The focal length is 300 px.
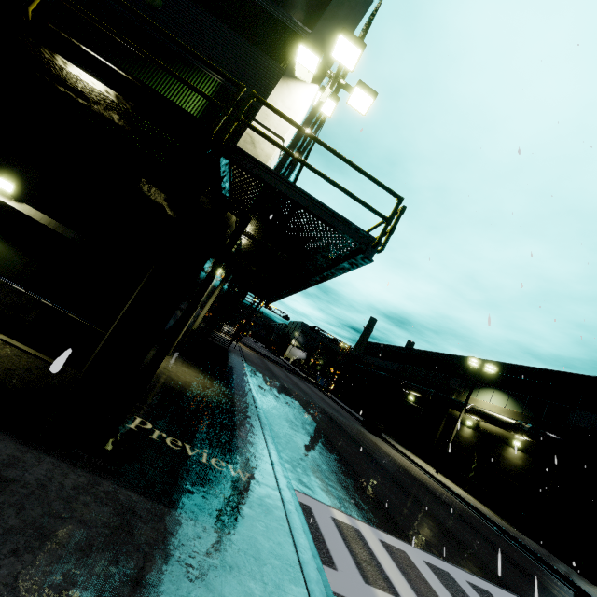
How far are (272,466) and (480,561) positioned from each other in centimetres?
853

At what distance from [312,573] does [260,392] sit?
1400 centimetres

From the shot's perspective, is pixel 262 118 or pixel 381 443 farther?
pixel 381 443

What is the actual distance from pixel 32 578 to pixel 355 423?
3020cm

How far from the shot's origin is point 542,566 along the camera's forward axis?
1377 centimetres

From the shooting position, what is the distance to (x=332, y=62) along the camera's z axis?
28.0 ft

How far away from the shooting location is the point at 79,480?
367cm

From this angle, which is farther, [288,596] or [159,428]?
[159,428]

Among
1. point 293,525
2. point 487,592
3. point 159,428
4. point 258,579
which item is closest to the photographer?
point 258,579

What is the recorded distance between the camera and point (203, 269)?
7.55m

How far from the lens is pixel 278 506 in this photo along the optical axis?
563cm

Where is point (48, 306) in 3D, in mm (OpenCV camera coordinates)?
(-5660, 179, 6746)

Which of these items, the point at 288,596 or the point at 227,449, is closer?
the point at 288,596

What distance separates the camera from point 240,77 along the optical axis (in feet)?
26.6

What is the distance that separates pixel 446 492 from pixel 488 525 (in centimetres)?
332

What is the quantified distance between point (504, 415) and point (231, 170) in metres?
26.4

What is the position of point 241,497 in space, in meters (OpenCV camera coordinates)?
(-1.01, 3.50, 5.25)

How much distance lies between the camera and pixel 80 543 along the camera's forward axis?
2.93m

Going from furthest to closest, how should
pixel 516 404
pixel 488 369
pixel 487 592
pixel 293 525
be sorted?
pixel 488 369 → pixel 516 404 → pixel 487 592 → pixel 293 525

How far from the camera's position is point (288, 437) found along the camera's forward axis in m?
11.8

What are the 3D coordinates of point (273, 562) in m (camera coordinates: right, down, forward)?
(-0.34, 3.65, 4.12)

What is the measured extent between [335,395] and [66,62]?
2096 inches

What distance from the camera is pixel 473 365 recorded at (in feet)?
94.4
